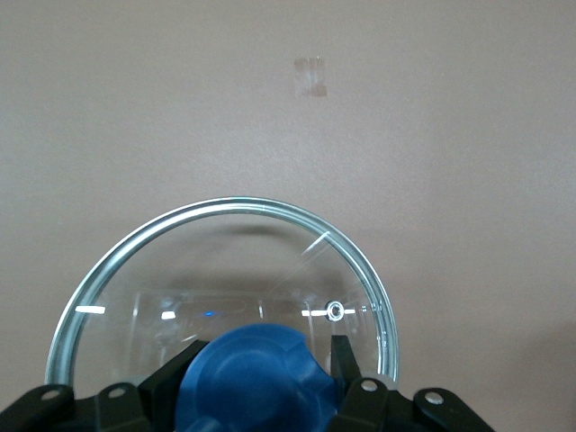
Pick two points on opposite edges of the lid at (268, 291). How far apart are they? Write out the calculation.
Physical size ≈ 16.1 cm
Opposite edges: (70, 300), (382, 287)
Apparent size = √((382 - 70)² + (300 - 287)²) = 312 px
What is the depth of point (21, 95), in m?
0.243
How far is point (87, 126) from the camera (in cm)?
24.6
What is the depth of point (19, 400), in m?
0.100
